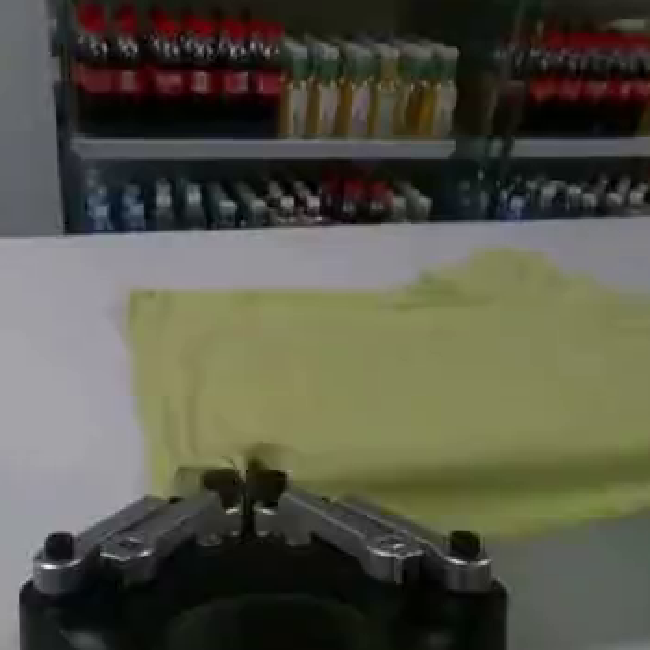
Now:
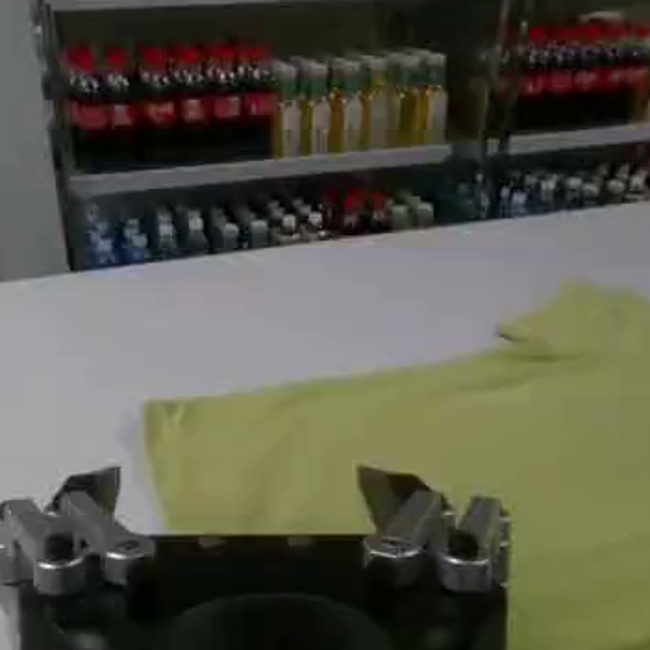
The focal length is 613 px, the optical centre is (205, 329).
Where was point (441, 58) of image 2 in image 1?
[454, 53]
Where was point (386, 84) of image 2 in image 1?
[396, 74]
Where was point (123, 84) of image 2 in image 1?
[132, 49]
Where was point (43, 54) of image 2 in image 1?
[54, 9]
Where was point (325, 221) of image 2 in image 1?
[323, 206]
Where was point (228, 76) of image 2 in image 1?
[239, 52]
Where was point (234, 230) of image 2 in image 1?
[232, 207]
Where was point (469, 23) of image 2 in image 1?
[485, 20]
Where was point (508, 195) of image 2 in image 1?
[507, 198]
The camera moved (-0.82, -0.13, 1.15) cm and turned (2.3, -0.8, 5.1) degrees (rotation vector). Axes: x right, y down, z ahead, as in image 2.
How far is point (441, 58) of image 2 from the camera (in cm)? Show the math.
Same point in image 1: (454, 53)
Lens distortion: small
Without the rotation = (454, 53) rotated by (-2.3, 0.8, -5.1) degrees = (435, 60)
Parallax in x = 435 - 441 = -6 px, too small to triangulate
Estimated depth ~ 138.0 cm
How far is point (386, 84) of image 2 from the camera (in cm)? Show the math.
Same point in image 1: (396, 74)
Lens distortion: small
Without the rotation = (396, 74) rotated by (-2.3, 0.8, -5.1) degrees = (380, 85)
Parallax in x = 380 - 386 = -6 px, too small to triangulate
Estimated depth ~ 137.0 cm
